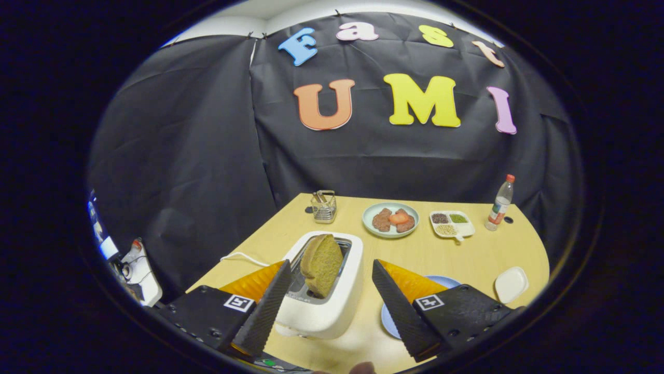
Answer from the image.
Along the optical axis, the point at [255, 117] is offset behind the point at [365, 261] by 37.8 centimetres.
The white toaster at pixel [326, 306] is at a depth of 15.1 centimetres.
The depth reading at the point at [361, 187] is 85.9 centimetres.
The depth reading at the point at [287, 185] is 95.8 centimetres.
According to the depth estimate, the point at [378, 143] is 74.9 centimetres from the camera.
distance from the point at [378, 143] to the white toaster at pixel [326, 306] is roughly 75.6 centimetres
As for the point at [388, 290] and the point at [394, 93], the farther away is the point at [394, 93].
